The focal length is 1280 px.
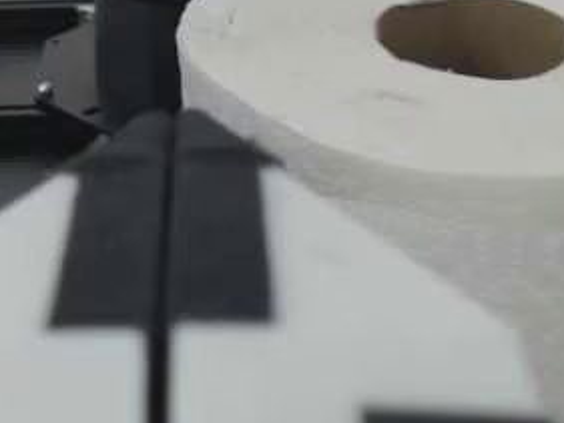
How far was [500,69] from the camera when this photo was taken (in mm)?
322

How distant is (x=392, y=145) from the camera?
251mm

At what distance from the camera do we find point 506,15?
318 mm

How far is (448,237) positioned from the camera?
0.247 metres

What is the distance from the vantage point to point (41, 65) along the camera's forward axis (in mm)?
894

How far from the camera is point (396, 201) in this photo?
0.814 ft

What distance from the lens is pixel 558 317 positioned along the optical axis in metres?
0.253

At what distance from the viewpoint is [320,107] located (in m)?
0.264
